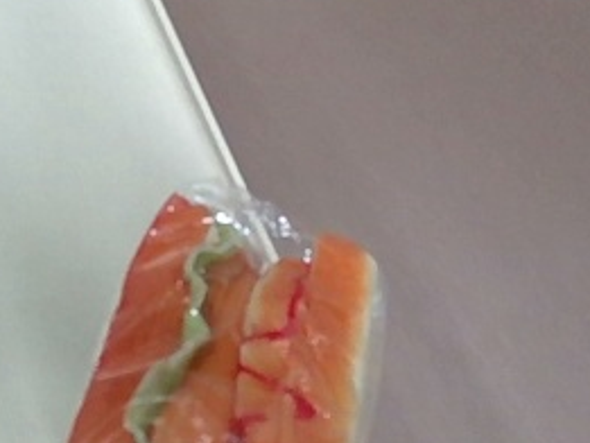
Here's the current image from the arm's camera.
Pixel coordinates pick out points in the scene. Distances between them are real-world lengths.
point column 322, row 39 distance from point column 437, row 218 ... 8.5 cm
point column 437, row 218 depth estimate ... 34.5 cm
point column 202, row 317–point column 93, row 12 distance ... 23.7 cm
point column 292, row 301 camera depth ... 14.6 cm
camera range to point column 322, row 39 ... 35.3 cm
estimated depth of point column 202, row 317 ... 14.9 cm
